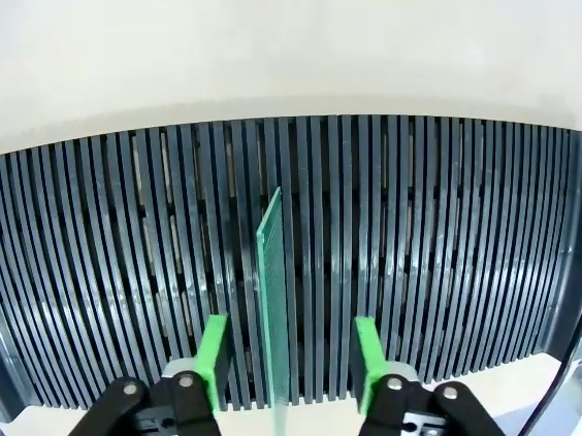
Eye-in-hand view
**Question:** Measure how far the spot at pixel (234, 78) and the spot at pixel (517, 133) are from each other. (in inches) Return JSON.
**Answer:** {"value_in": 6.7}

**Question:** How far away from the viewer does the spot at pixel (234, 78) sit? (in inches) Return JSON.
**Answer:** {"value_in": 7.4}

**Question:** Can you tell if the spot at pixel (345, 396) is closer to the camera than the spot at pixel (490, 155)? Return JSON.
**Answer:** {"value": false}

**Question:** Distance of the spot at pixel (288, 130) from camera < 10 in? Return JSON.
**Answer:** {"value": true}

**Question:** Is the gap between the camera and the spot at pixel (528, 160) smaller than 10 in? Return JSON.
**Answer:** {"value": true}

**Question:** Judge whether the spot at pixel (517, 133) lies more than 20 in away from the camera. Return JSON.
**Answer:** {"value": false}

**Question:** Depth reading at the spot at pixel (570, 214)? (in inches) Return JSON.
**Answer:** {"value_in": 8.3}

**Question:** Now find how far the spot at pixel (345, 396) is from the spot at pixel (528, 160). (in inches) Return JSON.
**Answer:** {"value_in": 7.7}

